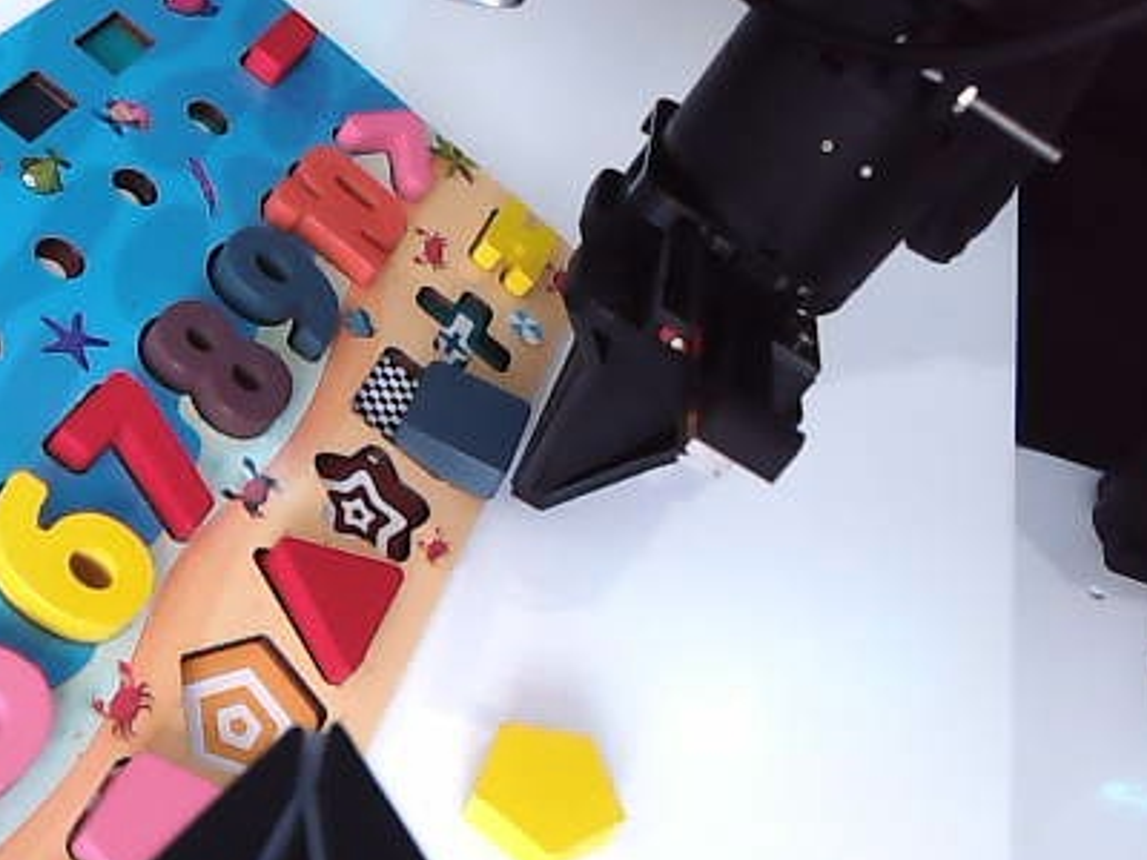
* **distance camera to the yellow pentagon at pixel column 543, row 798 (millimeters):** 305
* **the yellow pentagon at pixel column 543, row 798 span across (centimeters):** 3
